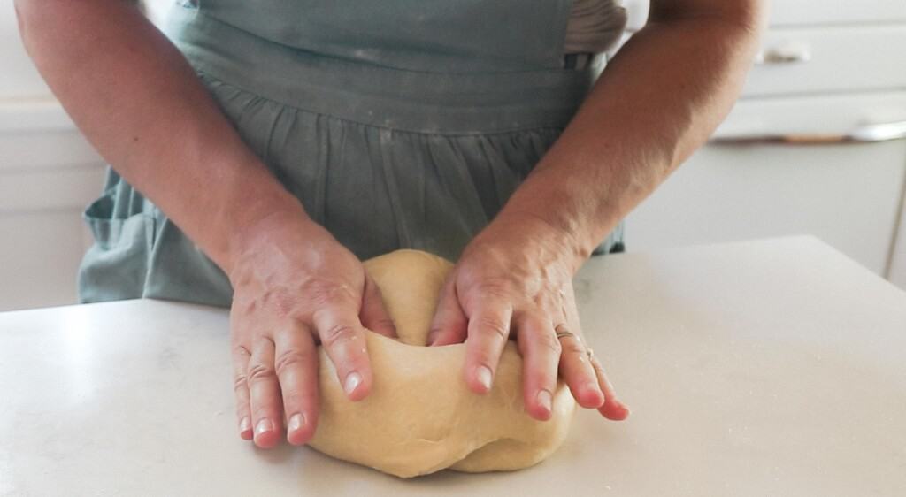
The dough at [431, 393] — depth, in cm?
106.5 cm
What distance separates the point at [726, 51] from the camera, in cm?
134.2 cm
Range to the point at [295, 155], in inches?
50.9 in
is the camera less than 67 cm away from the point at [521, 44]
No
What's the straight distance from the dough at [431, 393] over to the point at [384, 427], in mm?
44 mm
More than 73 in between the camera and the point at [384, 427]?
No
